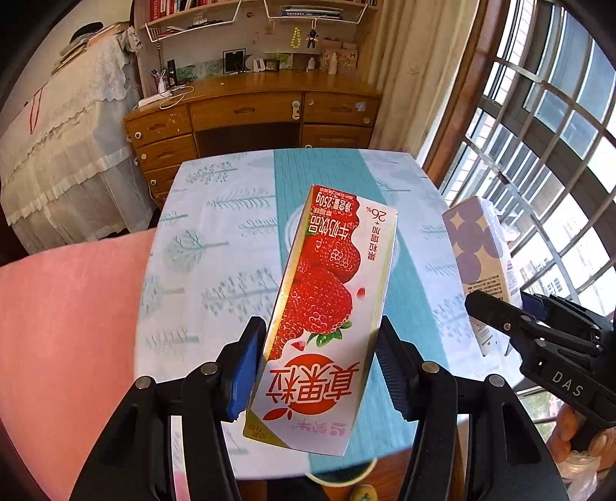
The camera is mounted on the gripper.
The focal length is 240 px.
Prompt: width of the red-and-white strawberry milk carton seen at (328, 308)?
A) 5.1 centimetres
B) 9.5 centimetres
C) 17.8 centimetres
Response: A

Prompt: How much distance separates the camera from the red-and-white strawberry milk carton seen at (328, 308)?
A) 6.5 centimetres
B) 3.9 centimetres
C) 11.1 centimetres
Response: C

